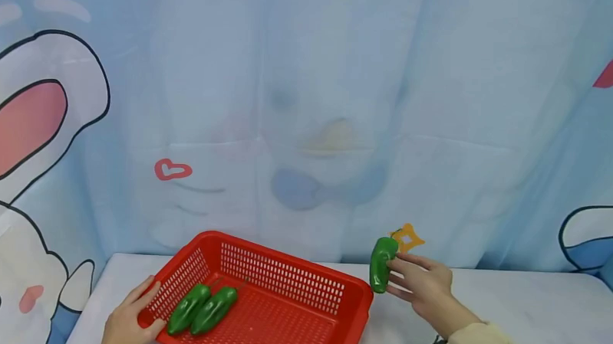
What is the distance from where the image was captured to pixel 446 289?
0.546m

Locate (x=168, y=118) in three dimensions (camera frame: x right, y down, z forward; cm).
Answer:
(-22.1, -9.8, 59.1)

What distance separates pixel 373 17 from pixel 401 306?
548mm

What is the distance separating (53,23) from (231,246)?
506 mm

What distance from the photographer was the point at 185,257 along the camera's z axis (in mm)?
679

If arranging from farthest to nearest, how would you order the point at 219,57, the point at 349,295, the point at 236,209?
the point at 236,209 → the point at 349,295 → the point at 219,57

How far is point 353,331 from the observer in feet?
1.868

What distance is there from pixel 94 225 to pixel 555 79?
787 mm

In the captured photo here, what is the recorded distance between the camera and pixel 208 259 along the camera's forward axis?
74.3 centimetres

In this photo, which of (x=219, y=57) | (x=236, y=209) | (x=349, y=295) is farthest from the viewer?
(x=236, y=209)

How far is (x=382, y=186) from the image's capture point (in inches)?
28.45

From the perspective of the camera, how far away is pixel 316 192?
28.18 inches

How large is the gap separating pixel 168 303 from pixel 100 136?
1.174 ft

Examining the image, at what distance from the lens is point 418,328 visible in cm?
72.3

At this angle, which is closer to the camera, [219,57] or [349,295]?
[219,57]

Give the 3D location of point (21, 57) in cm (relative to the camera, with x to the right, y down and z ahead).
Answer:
(-37.0, -17.1, 44.6)

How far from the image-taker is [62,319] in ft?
1.935

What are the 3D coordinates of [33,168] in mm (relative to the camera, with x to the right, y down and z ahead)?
(-400, -9, 491)

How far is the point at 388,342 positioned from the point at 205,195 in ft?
1.452

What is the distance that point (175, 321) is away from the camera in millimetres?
625

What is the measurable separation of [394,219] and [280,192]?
9.21 inches

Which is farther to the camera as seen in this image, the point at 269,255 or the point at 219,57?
the point at 269,255
